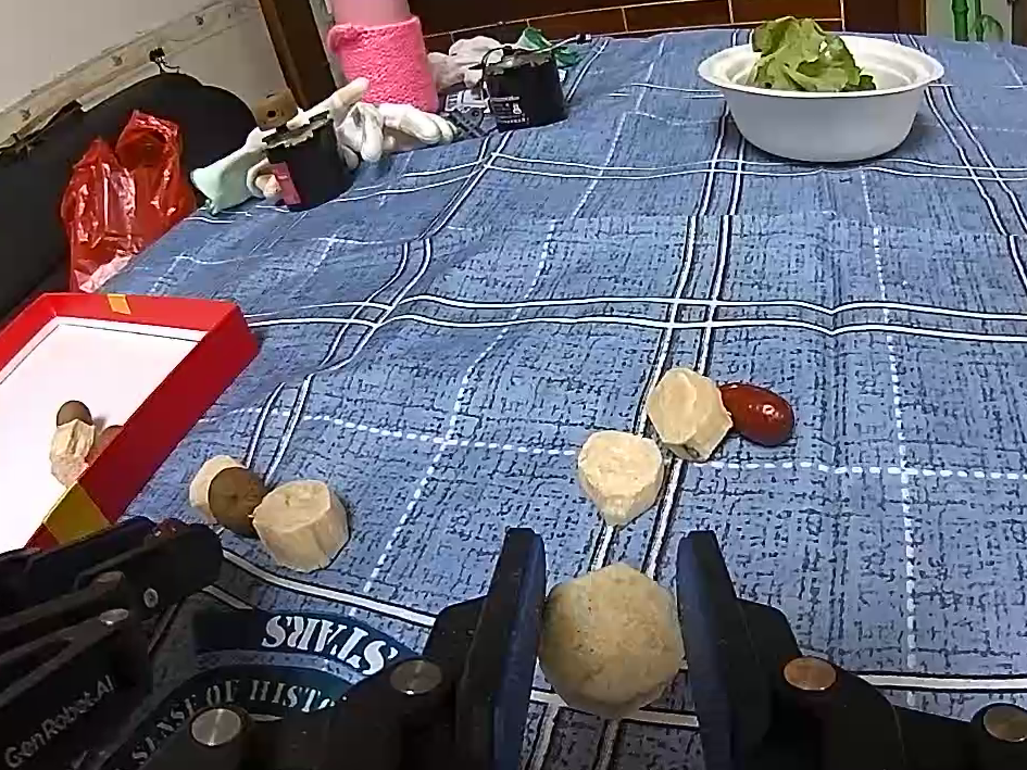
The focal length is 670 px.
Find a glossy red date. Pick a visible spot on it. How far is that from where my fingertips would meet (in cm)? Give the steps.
Where the fingertips would meet: pixel (611, 562), depth ~ 12.9 cm
Glossy red date: pixel (758, 413), depth ~ 20.3 cm
Forward = object depth - fingertip depth = 20.3 - 12.9 = 7.4 cm
Right of the fingertips ~ 4.6 cm
Down from the fingertips ~ -2.5 cm
Straight-line distance = sqrt(forward**2 + right**2 + down**2) = sqrt(7.4**2 + 4.6**2 + (-2.5)**2) = 9.1 cm
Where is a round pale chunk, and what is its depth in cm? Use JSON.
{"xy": [611, 654], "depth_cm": 11.7}
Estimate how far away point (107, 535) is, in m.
0.162
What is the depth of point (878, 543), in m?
0.172
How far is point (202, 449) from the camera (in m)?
0.254
